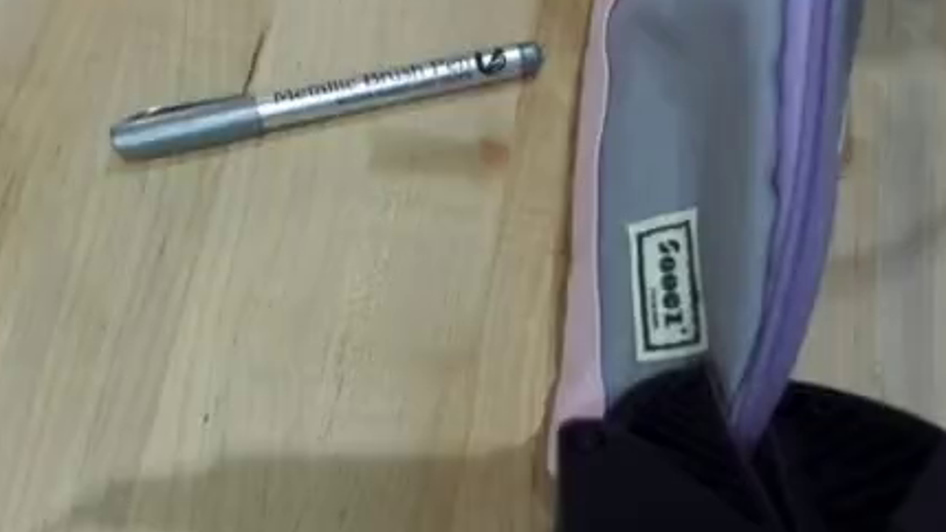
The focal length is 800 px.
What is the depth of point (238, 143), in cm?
26.5
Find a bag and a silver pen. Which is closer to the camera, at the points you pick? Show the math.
Bag: at (661, 284), depth ≈ 20.1 cm
Silver pen: at (326, 97), depth ≈ 26.8 cm
Comparison: 20.1 < 26.8
Answer: bag
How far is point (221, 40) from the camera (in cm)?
27.3
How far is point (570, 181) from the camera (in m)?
0.280
